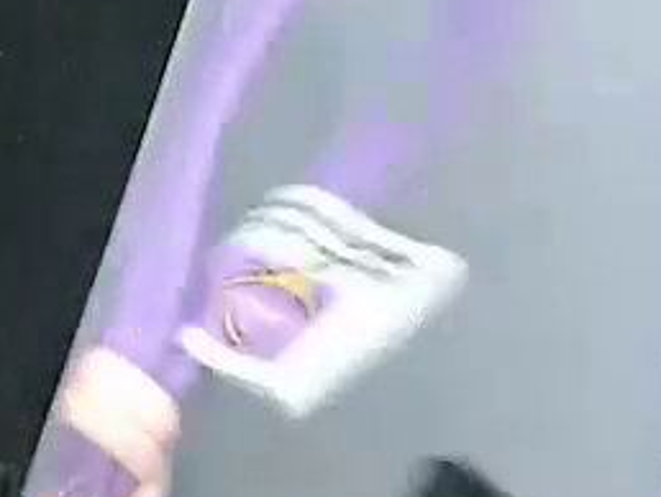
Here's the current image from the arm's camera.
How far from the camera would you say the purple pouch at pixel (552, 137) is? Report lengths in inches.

Around 8.9 in.

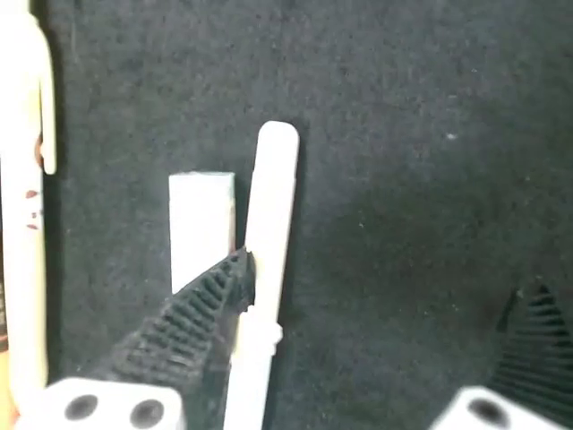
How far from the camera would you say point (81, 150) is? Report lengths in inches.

Around 5.1 in.

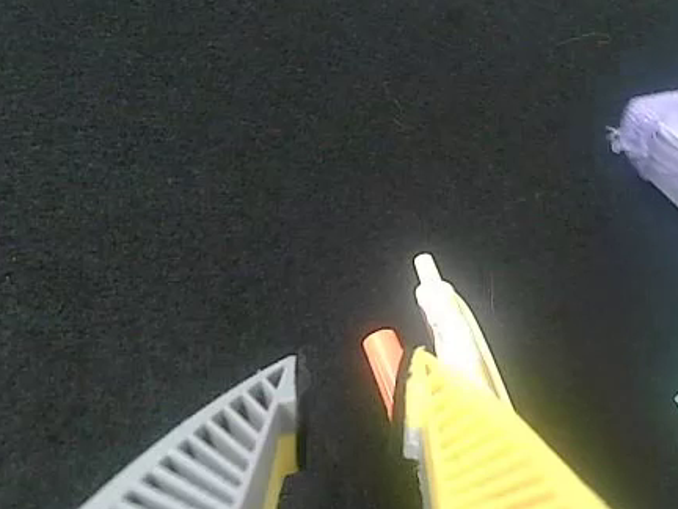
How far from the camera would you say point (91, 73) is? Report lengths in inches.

Around 10.0 in.

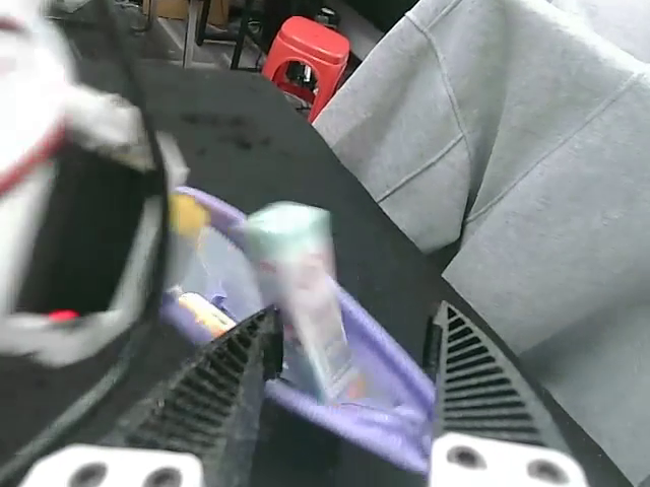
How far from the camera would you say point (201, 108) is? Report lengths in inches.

Around 19.7 in.

